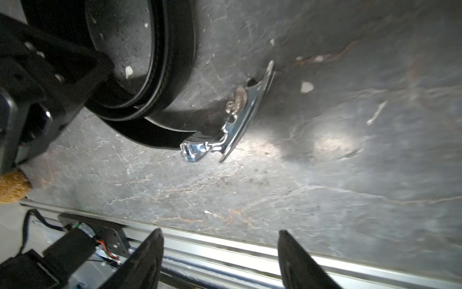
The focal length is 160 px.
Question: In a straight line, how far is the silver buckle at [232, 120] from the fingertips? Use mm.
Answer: About 75 millimetres.

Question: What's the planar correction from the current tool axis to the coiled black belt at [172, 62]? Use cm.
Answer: Left 3.8 centimetres, up 8.5 centimetres.

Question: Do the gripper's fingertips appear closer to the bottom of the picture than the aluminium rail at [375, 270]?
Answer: No.

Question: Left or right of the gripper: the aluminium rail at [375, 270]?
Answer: Right.

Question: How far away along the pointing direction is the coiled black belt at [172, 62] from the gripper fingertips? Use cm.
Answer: About 6.4 centimetres.

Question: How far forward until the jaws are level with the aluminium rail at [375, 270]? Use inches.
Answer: About 0.9 inches.

